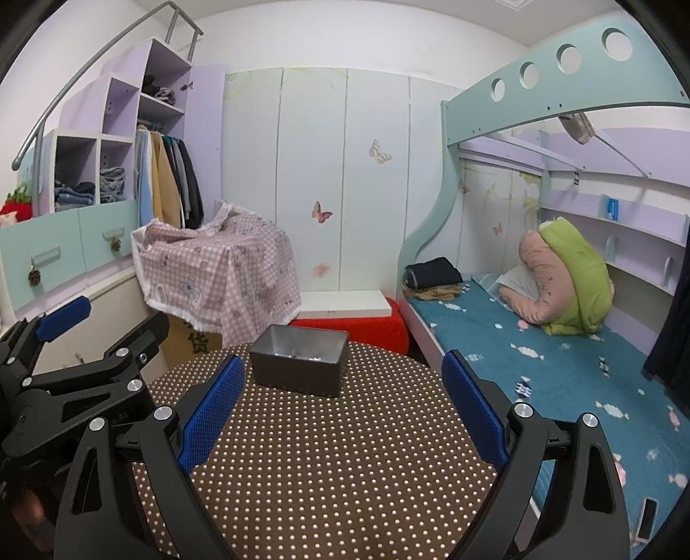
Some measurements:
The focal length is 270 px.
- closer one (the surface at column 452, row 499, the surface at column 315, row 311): surface at column 452, row 499
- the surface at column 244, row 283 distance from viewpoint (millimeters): 964
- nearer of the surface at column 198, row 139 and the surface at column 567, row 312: surface at column 567, row 312
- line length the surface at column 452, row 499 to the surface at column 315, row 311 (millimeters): 1275
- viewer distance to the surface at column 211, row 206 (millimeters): 1441
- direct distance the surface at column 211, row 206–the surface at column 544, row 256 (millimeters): 1943
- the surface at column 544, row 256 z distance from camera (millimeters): 1123
